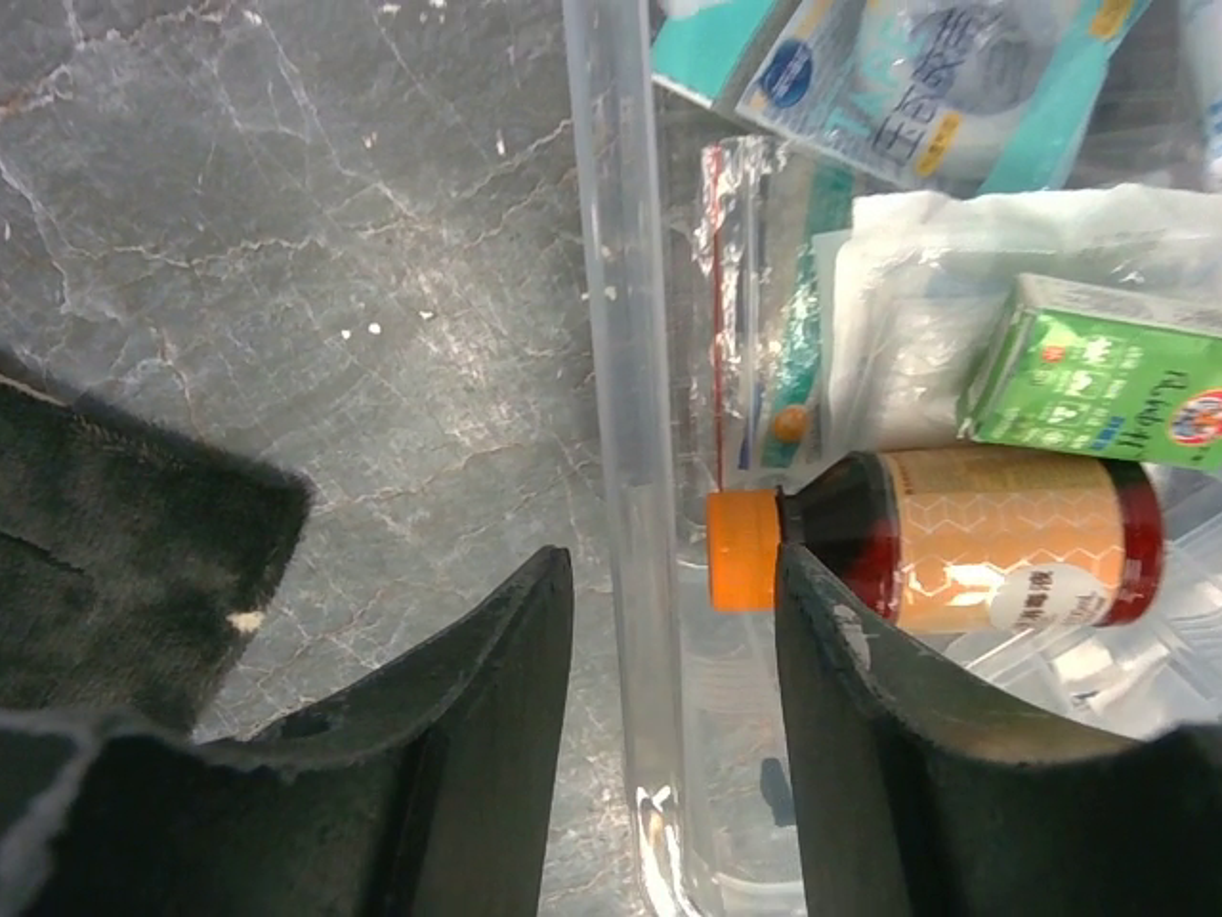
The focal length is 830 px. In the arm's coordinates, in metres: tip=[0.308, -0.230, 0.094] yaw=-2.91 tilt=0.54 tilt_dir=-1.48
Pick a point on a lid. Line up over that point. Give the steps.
Lid: pixel (743, 514)
Going straight down, the gripper lands at: (647, 426)
Gap right in the picture ≈ 0.020 m
Gap up in the picture ≈ -0.009 m
Picture right, in the arm's axes = (cos(yaw), sin(yaw)) = (cos(-2.91), sin(-2.91)) = (-0.973, -0.230)
Picture up, in the arm's axes = (-sin(yaw), cos(yaw)) = (0.230, -0.973)
Move = gap right × picture right + gap up × picture up = 0.020 × (-0.973, -0.230) + (-0.009) × (0.230, -0.973) = (-0.022, 0.004) m
New position = tip + move = (0.308, -0.230) + (-0.022, 0.004) = (0.286, -0.226) m
Length of the move = √((-0.022)² + 0.004²) = 0.022 m
Already lined up (within 0.02 m)? 0.022 ≥ 0.02, so no
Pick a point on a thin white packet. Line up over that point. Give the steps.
Thin white packet: pixel (934, 253)
Going straight down, the gripper lands at: (647, 426)
Gap right in the picture ≈ 0.060 m
Gap up in the picture ≈ 0.050 m
Picture right, in the arm's axes = (cos(yaw), sin(yaw)) = (cos(-2.91), sin(-2.91)) = (-0.973, -0.230)
Picture up, in the arm's axes = (-sin(yaw), cos(yaw)) = (0.230, -0.973)
Move = gap right × picture right + gap up × picture up = 0.060 × (-0.973, -0.230) + 0.050 × (0.230, -0.973) = (-0.047, -0.062) m
New position = tip + move = (0.308, -0.230) + (-0.047, -0.062) = (0.261, -0.292) m
Length of the move = √((-0.047)² + (-0.062)²) = 0.078 m
Already lined up (within 0.02 m)? 0.078 ≥ 0.02, so no
